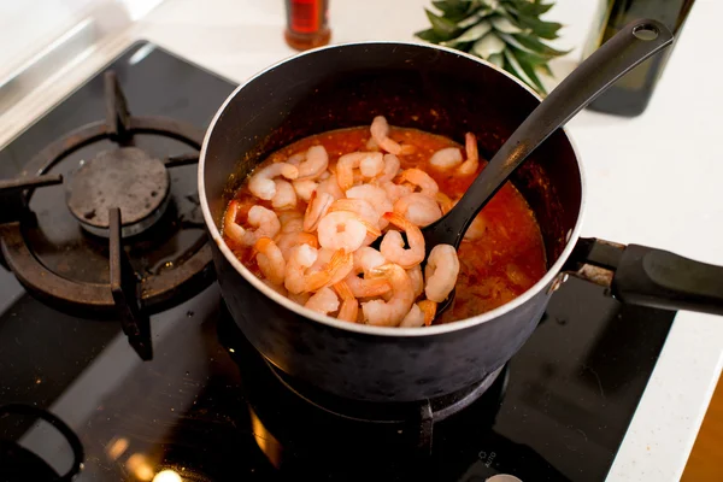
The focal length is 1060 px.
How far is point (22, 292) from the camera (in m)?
0.59
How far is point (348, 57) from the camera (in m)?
0.59
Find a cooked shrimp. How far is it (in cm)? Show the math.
Pixel: (394, 301)
Opposite edges: (381, 325), (399, 265)
Size in the image = sqrt((399 - 381)^2 + (325 - 265)^2) = 63 px
Real size: about 3.1 cm
Depth = focal length * real size / size in the image = 1060 * 3.1 / 63 = 52.2 cm
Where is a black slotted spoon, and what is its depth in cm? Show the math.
Pixel: (547, 123)
Opposite edges: (427, 256), (651, 19)
Size in the image = sqrt((651 - 427)^2 + (256 - 19)^2) = 326 px
Real size: about 15.9 cm
Depth = focal length * real size / size in the image = 1060 * 15.9 / 326 = 51.7 cm
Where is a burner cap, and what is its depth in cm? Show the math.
Pixel: (119, 190)
Opposite edges: (68, 201), (169, 181)
Size in the image = sqrt((169 - 68)^2 + (201 - 181)^2) = 103 px
Real size: about 5.9 cm
Depth = focal length * real size / size in the image = 1060 * 5.9 / 103 = 60.7 cm
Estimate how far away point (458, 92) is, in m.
0.60
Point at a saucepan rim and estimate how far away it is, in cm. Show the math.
Pixel: (364, 327)
Opposite edges: (201, 186), (566, 258)
Size in the image = sqrt((566 - 201)^2 + (258 - 186)^2) = 372 px
Real size: about 16.3 cm
Depth = focal length * real size / size in the image = 1060 * 16.3 / 372 = 46.4 cm
